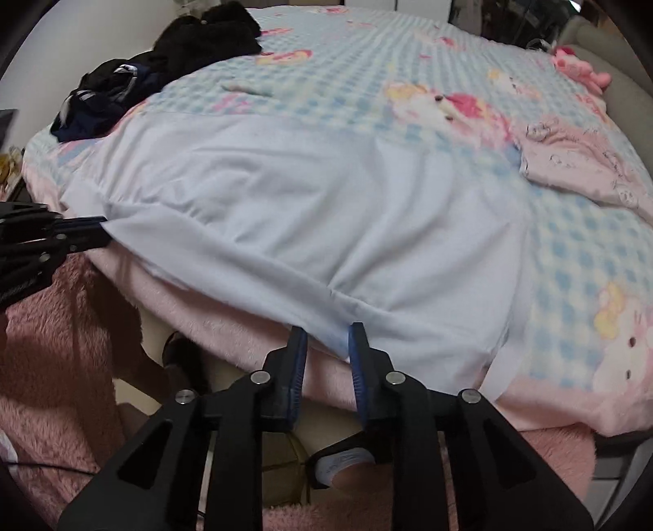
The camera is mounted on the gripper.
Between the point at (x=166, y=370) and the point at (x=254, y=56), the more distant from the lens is the point at (x=166, y=370).
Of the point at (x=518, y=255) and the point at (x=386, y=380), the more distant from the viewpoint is the point at (x=518, y=255).
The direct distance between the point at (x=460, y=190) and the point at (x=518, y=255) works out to 59 mm.
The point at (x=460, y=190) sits 141 mm from the camera.
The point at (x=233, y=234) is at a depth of 125 mm.
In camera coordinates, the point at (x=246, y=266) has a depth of 122 mm.
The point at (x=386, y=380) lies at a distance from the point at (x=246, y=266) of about 85 mm.
